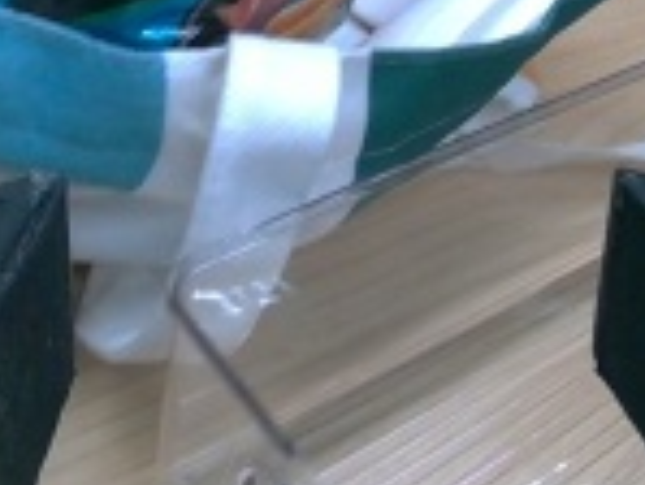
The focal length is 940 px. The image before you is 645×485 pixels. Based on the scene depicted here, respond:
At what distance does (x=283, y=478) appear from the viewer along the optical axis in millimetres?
152

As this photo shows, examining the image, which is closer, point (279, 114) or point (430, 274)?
point (279, 114)

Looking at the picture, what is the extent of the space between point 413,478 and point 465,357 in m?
0.046

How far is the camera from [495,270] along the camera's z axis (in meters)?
0.306

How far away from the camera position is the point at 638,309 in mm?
98

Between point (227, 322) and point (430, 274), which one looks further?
point (430, 274)

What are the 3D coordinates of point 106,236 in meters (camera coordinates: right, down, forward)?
(-0.051, -0.002, 0.218)

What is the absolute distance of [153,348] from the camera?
21.0 centimetres

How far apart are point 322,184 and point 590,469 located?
0.109 metres

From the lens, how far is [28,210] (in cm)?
9.0

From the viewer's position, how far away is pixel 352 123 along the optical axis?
0.682 feet

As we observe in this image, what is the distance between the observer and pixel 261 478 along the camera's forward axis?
0.529ft

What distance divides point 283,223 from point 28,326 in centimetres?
10.9

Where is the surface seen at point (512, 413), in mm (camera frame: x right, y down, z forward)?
(52, 47, 267)

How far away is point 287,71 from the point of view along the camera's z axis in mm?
184

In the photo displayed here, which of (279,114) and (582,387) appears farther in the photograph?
(582,387)

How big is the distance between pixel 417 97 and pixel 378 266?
0.093 meters

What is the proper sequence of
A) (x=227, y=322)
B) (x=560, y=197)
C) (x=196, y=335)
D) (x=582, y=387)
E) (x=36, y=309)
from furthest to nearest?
(x=560, y=197)
(x=582, y=387)
(x=227, y=322)
(x=196, y=335)
(x=36, y=309)

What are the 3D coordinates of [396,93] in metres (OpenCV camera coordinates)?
(0.016, -0.033, 0.210)

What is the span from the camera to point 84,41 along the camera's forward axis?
0.591 ft

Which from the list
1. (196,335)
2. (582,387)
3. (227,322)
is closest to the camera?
(196,335)

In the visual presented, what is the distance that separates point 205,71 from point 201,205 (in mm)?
28

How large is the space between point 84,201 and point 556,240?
0.172m
